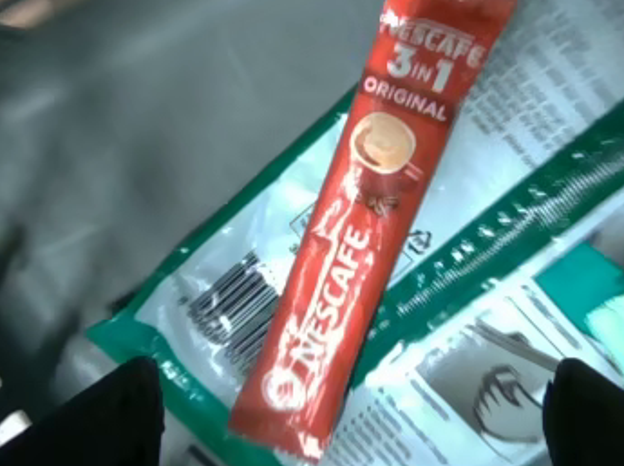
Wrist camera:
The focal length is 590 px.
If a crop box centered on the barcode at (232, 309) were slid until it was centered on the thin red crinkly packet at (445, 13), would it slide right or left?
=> right
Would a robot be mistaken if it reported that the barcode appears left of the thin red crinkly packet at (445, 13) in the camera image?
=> no
